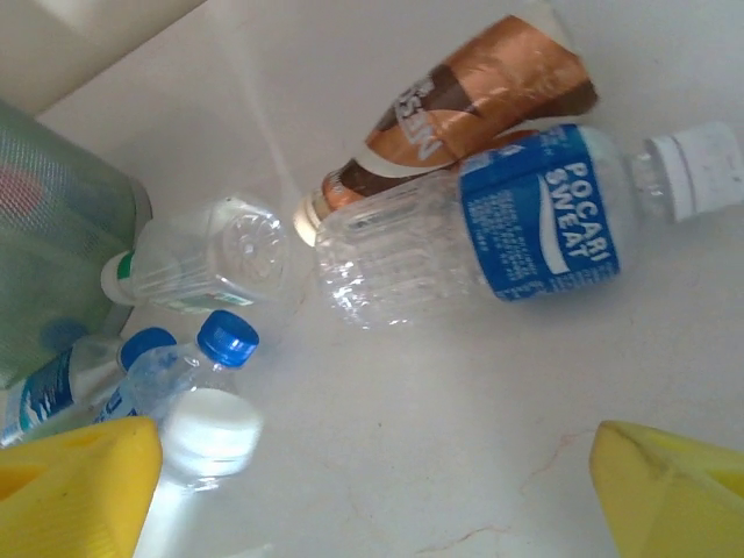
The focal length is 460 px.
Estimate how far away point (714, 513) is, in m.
0.062
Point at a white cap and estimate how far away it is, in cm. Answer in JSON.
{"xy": [701, 159], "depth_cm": 15.1}
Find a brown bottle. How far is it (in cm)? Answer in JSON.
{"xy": [517, 74], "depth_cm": 18.3}
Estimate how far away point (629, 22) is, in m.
0.227
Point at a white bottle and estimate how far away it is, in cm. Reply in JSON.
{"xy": [551, 206], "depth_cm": 15.6}
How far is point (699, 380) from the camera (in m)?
0.169
